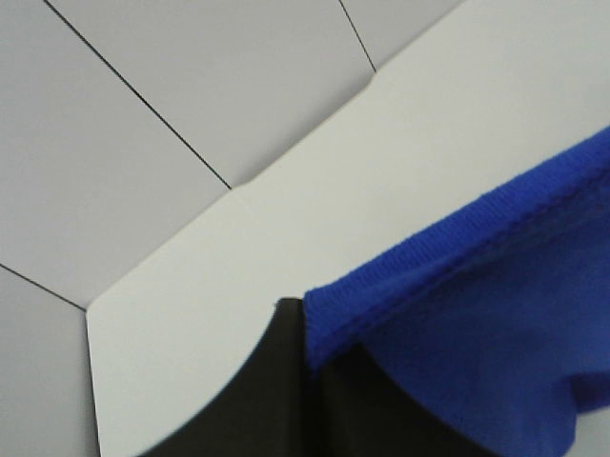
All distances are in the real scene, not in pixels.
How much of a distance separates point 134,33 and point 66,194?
0.951ft

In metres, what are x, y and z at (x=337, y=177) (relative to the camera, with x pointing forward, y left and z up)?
(0.806, -0.059, 0.052)

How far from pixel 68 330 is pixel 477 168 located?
750 mm

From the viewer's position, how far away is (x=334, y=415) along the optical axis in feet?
0.229

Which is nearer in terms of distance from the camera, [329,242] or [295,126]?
[329,242]

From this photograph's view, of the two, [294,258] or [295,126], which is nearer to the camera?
[294,258]

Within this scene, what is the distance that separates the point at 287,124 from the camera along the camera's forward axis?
2.933 ft

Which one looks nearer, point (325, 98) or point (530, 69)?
point (530, 69)

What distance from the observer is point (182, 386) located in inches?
27.65

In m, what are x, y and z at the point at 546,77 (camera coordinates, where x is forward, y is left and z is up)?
(0.713, -0.365, 0.196)

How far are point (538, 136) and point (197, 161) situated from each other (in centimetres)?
55.4

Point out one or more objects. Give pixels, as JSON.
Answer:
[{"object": "towel", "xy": [477, 315]}]

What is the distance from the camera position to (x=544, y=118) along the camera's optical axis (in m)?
0.670

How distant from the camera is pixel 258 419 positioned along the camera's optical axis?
0.068 m

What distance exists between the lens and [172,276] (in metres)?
0.864

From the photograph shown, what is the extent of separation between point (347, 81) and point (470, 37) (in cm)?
23.1

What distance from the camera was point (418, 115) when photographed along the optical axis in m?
0.800

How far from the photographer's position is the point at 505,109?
71.4cm
